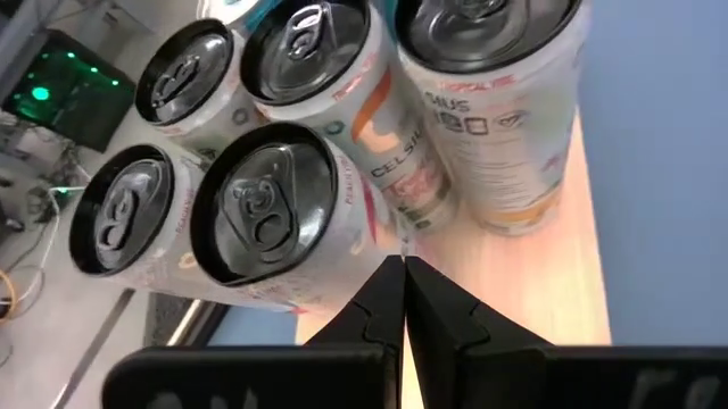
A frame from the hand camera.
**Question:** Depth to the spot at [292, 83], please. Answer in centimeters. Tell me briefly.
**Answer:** About 13.1 centimeters from the camera.

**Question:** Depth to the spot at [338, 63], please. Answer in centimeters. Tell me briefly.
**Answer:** About 12.7 centimeters from the camera.

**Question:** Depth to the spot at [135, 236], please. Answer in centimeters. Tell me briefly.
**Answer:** About 11.8 centimeters from the camera.

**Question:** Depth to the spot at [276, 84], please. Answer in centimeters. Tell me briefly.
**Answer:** About 13.5 centimeters from the camera.

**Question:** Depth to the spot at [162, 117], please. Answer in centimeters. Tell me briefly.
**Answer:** About 14.9 centimeters from the camera.

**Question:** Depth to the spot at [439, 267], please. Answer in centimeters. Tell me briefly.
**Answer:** About 24.8 centimeters from the camera.

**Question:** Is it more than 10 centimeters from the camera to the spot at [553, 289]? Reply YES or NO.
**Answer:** YES

